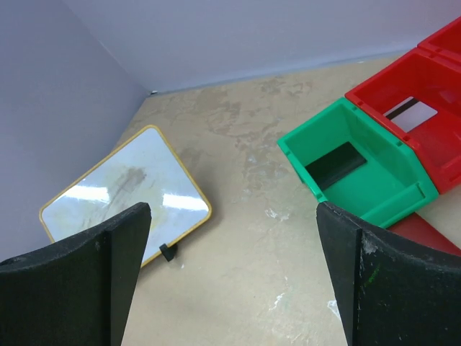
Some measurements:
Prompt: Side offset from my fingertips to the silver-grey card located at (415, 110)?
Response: Approximately 28.1 cm to the right.

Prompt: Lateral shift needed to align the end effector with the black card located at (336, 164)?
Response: Roughly 16.1 cm to the right for the black card located at (336, 164).

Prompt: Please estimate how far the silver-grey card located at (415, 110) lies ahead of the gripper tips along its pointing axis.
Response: 26.9 cm along the approach axis.

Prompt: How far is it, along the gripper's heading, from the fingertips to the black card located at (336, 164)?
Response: 21.5 cm along the approach axis.

